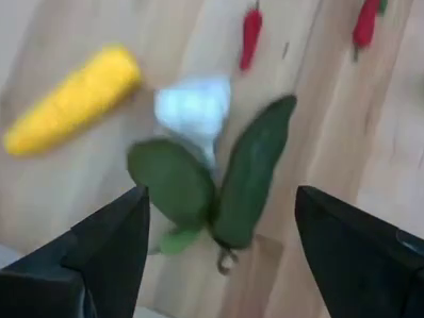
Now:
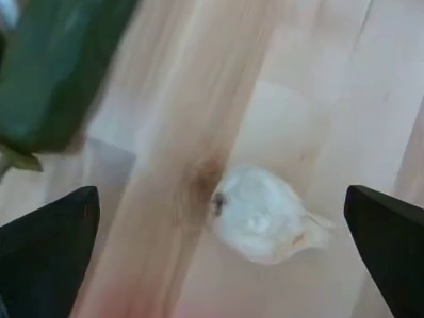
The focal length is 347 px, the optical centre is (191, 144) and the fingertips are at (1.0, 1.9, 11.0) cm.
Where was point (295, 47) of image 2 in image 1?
[380, 171]
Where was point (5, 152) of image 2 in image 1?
[221, 247]
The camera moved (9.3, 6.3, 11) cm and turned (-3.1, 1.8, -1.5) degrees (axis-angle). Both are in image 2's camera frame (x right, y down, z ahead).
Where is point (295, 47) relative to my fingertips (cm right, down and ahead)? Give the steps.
Match in image 1: (380, 171)
Lens distortion: small
Without the rotation = (380, 171) rotated by (3.1, -1.8, 1.5) degrees = (365, 157)
Shift in y = 157 - 47 = 110 px
Pixels from centre = 157 - 144 = 13 px
Depth = (focal length * move down - pixels from centre * move ahead) / shift = (347 * 6.3 - 13 * 11) / 110 = (2186.1 - 143) / 110 = 2043.1 / 110 = 18.6 cm
Right of the camera = (x - centre x) * depth / focal length = (295 - 191) * 18.6 / 347 = 5.6 cm
Down from the camera = (y - centre y) * depth / focal length = (47 - 144) * 18.6 / 347 = -5.2 cm
Offset = (right, down, depth) - fingertips = (5.6, -5.2, 18.6) - (1.0, 1.9, 11.0) = (4.6, -7.1, 7.6) cm
Between the fingers? no
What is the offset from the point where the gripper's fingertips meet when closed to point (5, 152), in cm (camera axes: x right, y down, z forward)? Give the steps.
Match in image 1: (221, 247)
Lens distortion: small
Without the rotation = (221, 247) rotated by (3.1, -1.8, 1.5) degrees = (207, 227)
Shift in x = 207 - 5 = 202 px
Pixels from centre = 207 - 191 = 16 px
Depth = (focal length * move right - pixels from centre * move ahead) / shift = (347 * 9.3 - 16 * 11) / 202 = (3227.1 - 176) / 202 = 3051.1 / 202 = 15.1 cm
Right of the camera = (x - centre x) * depth / focal length = (5 - 191) * 15.1 / 347 = -8.1 cm
Down from the camera = (y - centre y) * depth / focal length = (152 - 144) * 15.1 / 347 = 0.3 cm
Offset = (right, down, depth) - fingertips = (-8.1, 0.3, 15.1) - (1.0, 1.9, 11.0) = (-9.1, -1.6, 4.1) cm
Between the fingers? no
